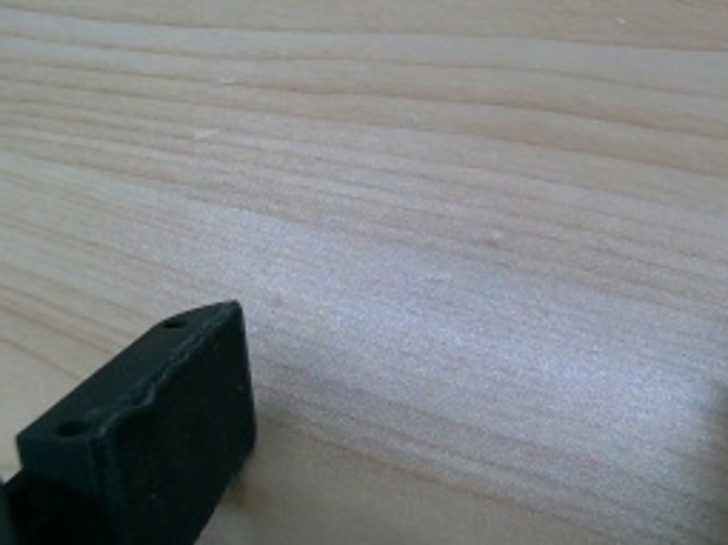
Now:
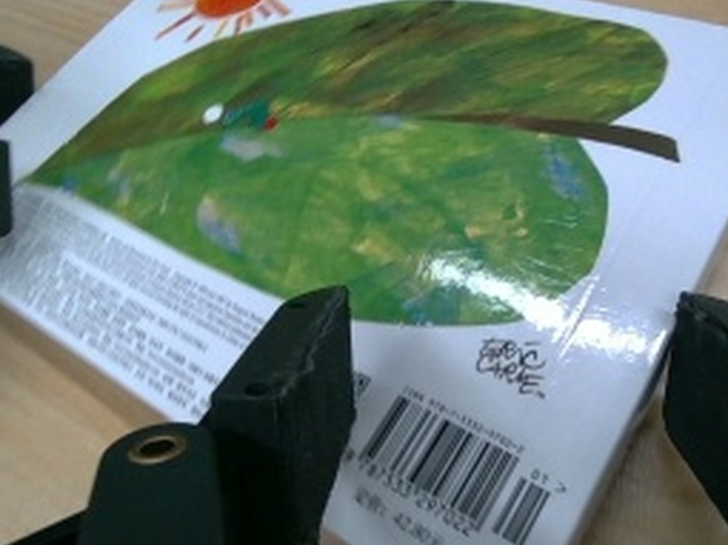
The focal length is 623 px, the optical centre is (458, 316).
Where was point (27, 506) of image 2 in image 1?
out of view
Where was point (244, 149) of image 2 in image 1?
out of view
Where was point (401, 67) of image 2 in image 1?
out of view
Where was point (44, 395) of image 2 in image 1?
out of view
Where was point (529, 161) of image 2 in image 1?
out of view
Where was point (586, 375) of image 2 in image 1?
moved
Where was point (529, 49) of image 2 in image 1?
out of view
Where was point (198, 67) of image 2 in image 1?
out of view
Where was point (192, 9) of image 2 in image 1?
out of view
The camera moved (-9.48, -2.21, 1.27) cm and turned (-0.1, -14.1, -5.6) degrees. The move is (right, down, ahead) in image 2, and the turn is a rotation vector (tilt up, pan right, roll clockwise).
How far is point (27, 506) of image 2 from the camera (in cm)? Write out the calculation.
Match in image 1: out of view, so can't triangulate
Estimated depth: about 12.6 cm
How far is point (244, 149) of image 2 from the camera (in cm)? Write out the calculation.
Match in image 1: out of view, so can't triangulate
Estimated depth: about 13.8 cm
